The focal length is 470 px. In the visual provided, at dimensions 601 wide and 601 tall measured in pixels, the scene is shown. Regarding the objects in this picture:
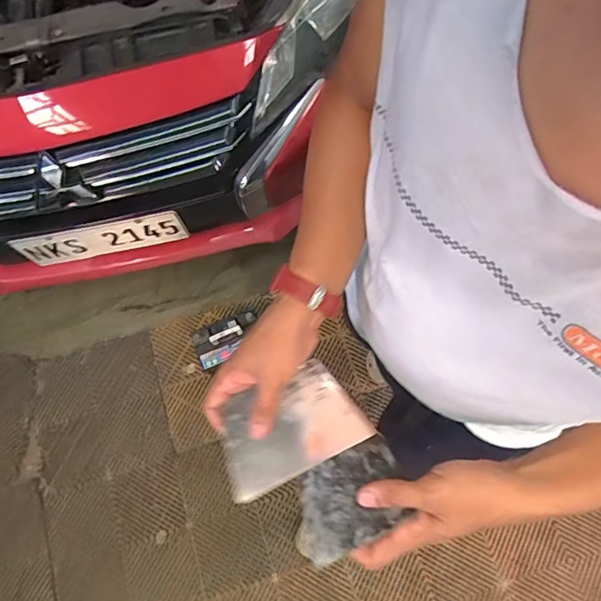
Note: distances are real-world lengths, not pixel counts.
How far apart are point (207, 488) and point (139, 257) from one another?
0.70 meters

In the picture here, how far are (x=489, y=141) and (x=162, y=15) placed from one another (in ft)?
3.00

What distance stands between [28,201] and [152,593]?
1.10 metres

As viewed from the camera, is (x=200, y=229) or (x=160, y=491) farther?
(x=160, y=491)

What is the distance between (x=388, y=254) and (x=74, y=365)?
137.4cm

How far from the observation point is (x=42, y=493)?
4.645 feet

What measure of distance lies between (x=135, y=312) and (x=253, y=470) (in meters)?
1.22

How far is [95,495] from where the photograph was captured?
4.604ft

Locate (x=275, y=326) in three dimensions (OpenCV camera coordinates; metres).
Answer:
(-0.024, 0.025, 0.458)

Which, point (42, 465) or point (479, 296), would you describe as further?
point (42, 465)

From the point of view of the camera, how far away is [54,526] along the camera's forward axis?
138.5 cm

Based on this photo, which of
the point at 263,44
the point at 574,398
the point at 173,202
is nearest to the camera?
the point at 574,398

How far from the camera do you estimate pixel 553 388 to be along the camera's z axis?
12.63 inches

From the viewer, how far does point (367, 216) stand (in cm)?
46.5

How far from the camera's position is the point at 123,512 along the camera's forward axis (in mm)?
1392

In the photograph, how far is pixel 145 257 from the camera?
1.30 meters

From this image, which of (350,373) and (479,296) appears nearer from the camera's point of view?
(479,296)

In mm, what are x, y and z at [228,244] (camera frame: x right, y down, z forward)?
(-206, -159, 1341)

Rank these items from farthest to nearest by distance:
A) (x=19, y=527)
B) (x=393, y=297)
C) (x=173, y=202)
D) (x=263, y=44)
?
(x=19, y=527)
(x=173, y=202)
(x=263, y=44)
(x=393, y=297)

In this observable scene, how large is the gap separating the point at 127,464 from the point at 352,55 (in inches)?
53.34

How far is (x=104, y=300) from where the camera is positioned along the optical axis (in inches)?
62.11

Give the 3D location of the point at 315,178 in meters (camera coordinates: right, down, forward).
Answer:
(0.014, -0.119, 0.457)

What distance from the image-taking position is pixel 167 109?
1015mm
